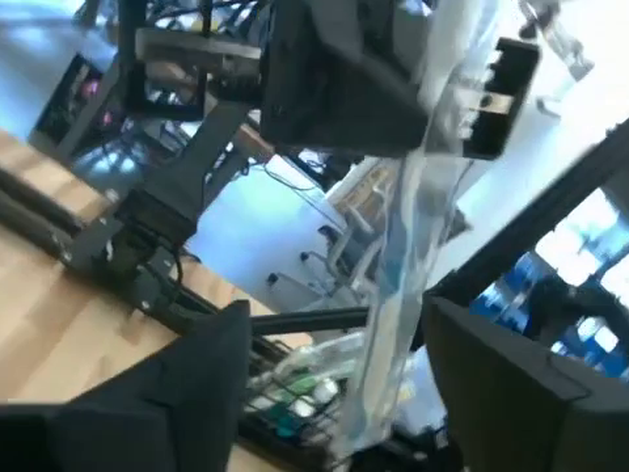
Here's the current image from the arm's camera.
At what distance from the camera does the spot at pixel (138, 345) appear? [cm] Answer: 49.6
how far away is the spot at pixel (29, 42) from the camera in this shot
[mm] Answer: 2884
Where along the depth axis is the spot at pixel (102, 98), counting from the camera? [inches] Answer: 64.0
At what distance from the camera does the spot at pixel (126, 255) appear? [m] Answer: 0.512
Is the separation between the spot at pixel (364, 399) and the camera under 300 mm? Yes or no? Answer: yes
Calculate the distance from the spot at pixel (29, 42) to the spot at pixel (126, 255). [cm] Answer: 325.1
